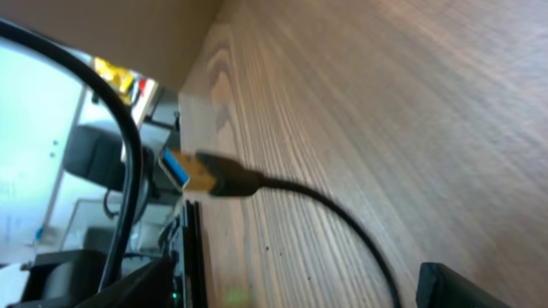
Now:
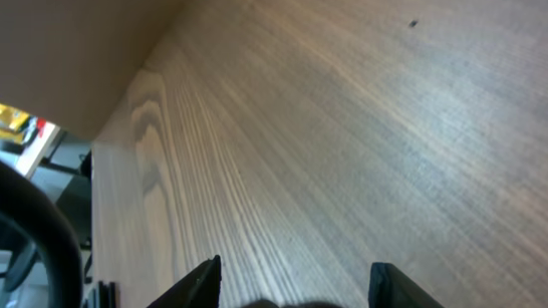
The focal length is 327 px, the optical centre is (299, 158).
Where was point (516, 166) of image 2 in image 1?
[529, 62]
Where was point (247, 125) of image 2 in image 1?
[297, 60]
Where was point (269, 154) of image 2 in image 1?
[314, 82]
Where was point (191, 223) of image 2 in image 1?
[252, 149]
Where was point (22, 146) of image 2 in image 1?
[130, 106]
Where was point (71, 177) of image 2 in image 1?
[169, 132]
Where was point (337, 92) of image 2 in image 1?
[374, 16]
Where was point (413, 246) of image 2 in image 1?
[427, 147]
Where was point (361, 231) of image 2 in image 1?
[385, 139]
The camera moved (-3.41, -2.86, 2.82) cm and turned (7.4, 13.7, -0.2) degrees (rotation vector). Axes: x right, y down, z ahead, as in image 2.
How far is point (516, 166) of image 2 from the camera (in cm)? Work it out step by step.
Same point in image 1: (529, 62)
Lens distortion: small
Without the rotation = (529, 62) rotated by (-7.4, -13.7, 0.2) degrees = (423, 116)
Parallax in x = 423 − 516 = -93 px
Pixels from centre = 423 − 299 = 124 px
Depth = (focal length × move right − pixels from centre × move ahead) ÷ parallax = (327 × (-3.41) − 124 × 2.82) ÷ (-93) = (-1115.07 − 349.68) ÷ (-93) = -1464.75 ÷ (-93) = 15.8 cm
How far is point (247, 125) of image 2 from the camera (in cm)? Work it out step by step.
Same point in image 1: (297, 60)
Lens distortion: small
Without the rotation = (297, 60) rotated by (-7.4, -13.7, 0.2) degrees = (219, 102)
Parallax in x = 219 − 247 = -28 px
Pixels from centre = 219 − 299 = -80 px
Depth = (focal length × move right − pixels from centre × move ahead) ÷ parallax = (327 × (-3.41) − (-80) × 2.82) ÷ (-28) = (-1115.07 − (-225.6)) ÷ (-28) = -889.47 ÷ (-28) = 31.8 cm
